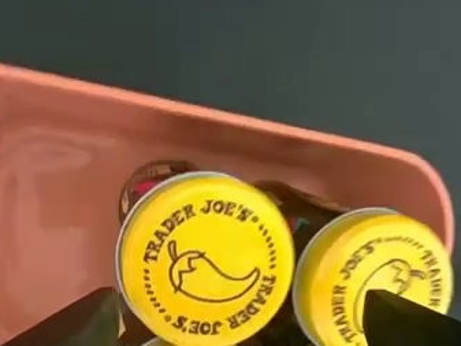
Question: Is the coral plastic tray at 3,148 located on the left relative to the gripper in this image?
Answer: yep

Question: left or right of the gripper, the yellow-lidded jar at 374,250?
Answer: right

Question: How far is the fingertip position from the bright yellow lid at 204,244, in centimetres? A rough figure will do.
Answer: ~2 cm

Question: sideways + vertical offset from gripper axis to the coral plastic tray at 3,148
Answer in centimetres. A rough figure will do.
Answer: 10 cm left, 2 cm up

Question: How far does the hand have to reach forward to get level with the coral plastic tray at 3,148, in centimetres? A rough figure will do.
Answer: ~11 cm

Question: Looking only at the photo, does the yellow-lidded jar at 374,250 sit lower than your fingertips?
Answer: nope

